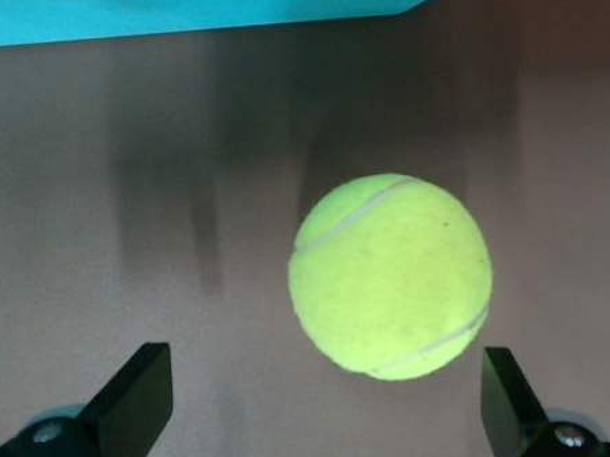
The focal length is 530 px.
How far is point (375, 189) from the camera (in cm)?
15.9
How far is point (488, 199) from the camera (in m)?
0.22
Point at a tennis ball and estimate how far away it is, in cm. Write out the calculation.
Location: (391, 278)
Edges: (364, 374), (418, 179)
Span in pixels = √((418 - 364)² + (374 - 179)²) = 202 px
Real span ≈ 6.1 cm
Distance from the camera = focal length × real span / span in pixels = 530 × 6.1 / 202 = 16.0 cm
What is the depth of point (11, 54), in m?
0.18
